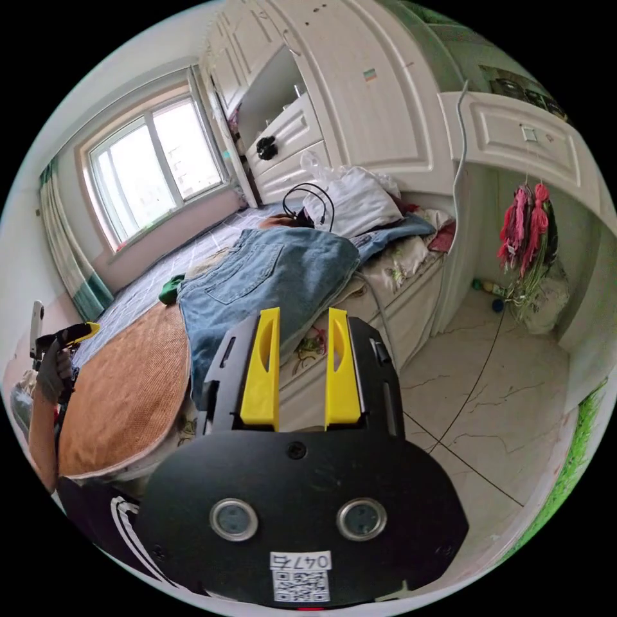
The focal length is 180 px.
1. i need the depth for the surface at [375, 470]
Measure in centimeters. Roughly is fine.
4 cm
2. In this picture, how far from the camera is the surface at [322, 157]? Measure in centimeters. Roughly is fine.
70 cm
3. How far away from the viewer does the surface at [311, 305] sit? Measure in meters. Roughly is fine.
0.31 m
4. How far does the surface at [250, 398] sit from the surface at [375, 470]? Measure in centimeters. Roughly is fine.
5 cm
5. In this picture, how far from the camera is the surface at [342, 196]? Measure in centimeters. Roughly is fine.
54 cm
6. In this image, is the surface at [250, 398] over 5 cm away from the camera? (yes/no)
Yes
